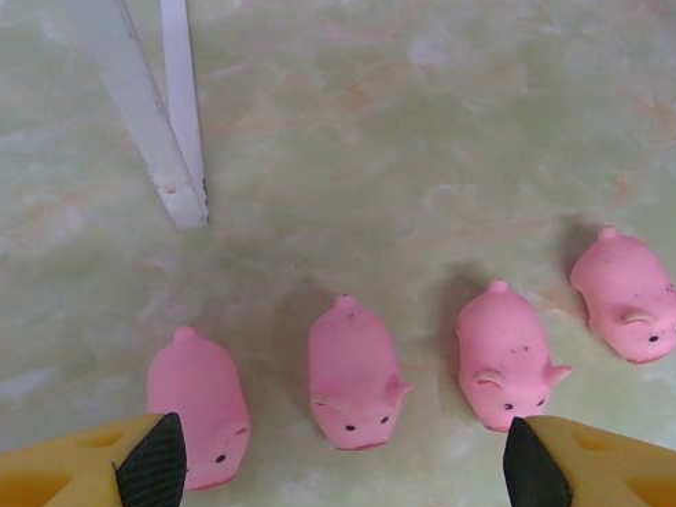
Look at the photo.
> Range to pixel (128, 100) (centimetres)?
13.6 centimetres
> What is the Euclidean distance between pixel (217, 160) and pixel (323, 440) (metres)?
0.118 metres
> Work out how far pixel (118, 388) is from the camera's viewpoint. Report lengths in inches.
7.4 inches
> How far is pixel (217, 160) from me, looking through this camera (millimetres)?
223 millimetres
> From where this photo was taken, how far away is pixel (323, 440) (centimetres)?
18.7 centimetres
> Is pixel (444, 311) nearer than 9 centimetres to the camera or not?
no
